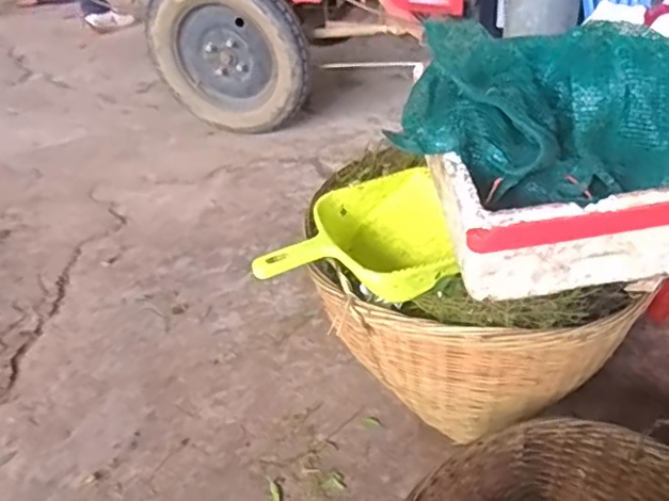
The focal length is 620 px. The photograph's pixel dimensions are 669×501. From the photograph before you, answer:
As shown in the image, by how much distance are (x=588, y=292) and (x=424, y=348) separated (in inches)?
10.30

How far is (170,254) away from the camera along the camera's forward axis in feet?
5.535

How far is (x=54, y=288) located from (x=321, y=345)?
71.2 cm

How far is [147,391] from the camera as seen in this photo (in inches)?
50.96

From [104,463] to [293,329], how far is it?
452mm

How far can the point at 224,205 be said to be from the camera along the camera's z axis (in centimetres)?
188.7

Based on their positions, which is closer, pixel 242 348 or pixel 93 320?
pixel 242 348

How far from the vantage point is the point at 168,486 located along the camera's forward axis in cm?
110.2

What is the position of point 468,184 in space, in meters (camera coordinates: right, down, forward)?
(0.159, -0.076, 0.729)

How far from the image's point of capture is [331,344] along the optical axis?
4.405 ft

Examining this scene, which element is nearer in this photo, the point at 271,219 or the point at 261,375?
the point at 261,375

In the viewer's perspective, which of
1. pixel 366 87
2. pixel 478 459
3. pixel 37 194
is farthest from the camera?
pixel 366 87

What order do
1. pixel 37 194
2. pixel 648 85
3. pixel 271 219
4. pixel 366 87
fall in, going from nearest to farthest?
pixel 648 85 → pixel 271 219 → pixel 37 194 → pixel 366 87

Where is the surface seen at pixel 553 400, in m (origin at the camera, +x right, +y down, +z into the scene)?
(0.347, 0.238, 0.930)

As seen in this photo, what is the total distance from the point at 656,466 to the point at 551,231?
40.8cm

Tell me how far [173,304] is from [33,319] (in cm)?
31.5

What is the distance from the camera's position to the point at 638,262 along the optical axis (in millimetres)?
721

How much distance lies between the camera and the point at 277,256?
860mm

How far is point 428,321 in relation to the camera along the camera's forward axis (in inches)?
33.29

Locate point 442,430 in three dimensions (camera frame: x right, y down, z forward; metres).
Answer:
(0.183, 0.306, 1.017)

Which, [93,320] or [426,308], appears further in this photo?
[93,320]

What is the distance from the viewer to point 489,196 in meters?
0.777

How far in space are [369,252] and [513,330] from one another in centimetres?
26.4
